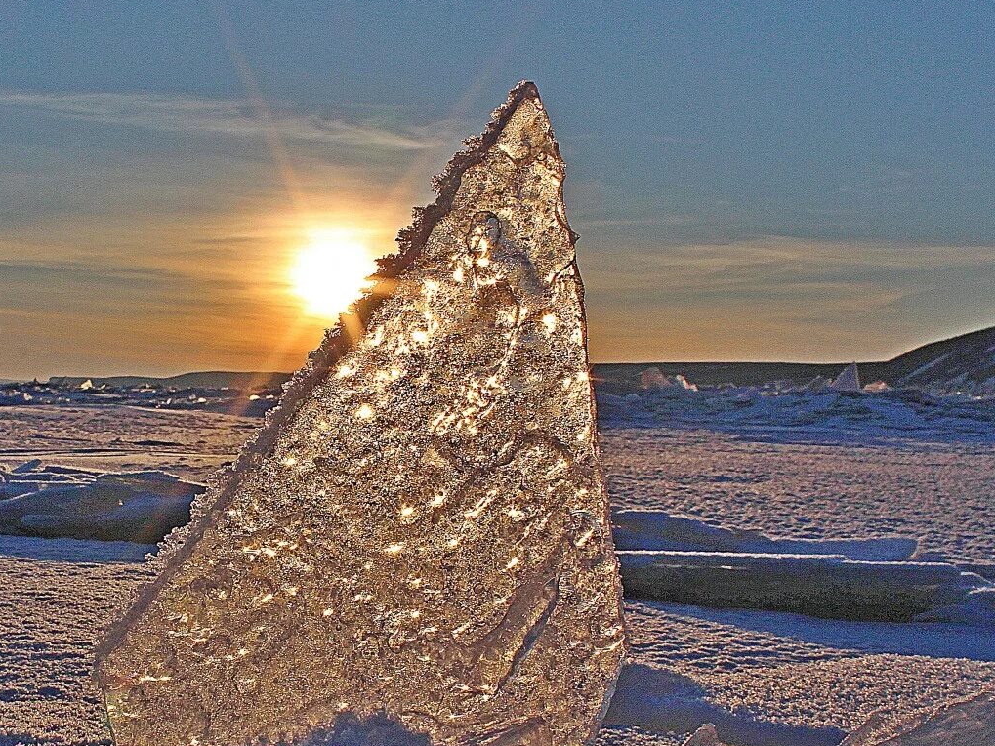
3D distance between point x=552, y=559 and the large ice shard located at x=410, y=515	0.14 meters
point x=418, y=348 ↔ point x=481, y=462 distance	0.12 meters
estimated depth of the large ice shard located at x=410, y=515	1.45 meters
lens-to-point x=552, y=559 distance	1.47 meters
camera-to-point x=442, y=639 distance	1.45 meters
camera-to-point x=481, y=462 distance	1.46 meters
